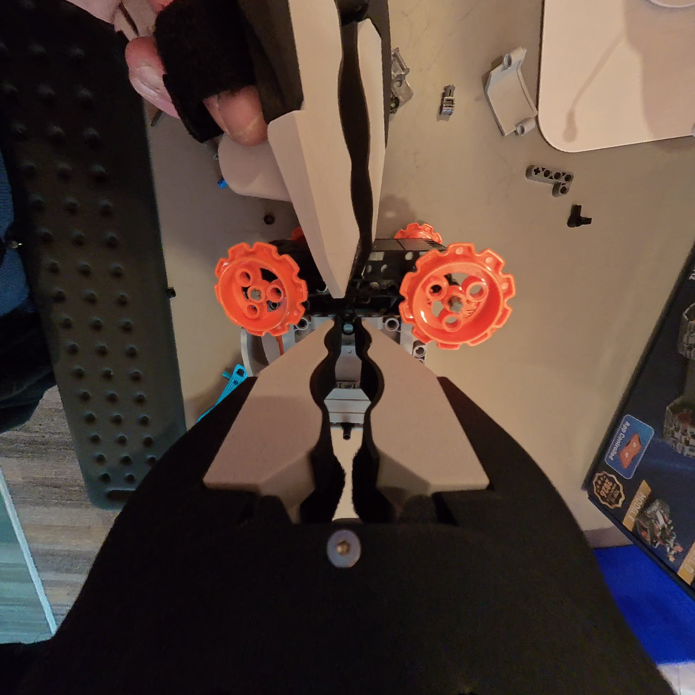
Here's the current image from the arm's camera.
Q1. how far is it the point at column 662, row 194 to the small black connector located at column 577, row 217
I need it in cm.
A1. ~6.8 cm

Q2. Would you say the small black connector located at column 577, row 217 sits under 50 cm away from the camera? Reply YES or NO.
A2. YES.

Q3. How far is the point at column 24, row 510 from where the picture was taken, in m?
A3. Its depth is about 1.582 m.

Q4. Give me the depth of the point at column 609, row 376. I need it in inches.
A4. Looks like 10.5 in.

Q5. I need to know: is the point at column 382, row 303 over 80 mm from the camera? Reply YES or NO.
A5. YES.

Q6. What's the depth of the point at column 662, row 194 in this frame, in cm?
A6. 22.1 cm.

